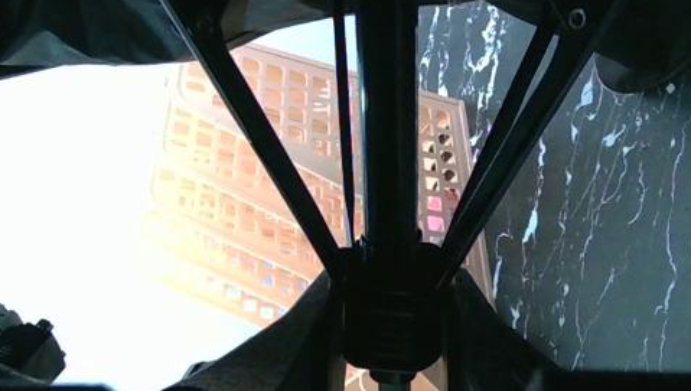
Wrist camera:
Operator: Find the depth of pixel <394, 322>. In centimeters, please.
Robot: 12.6 centimeters
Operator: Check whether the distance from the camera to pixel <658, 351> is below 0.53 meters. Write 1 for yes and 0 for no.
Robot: 1
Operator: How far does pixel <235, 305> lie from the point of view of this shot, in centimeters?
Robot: 85.1 centimeters
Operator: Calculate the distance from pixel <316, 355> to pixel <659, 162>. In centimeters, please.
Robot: 33.7 centimeters
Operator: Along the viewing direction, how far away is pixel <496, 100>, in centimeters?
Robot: 56.4 centimeters
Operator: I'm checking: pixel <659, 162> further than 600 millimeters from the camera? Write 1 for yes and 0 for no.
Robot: 0
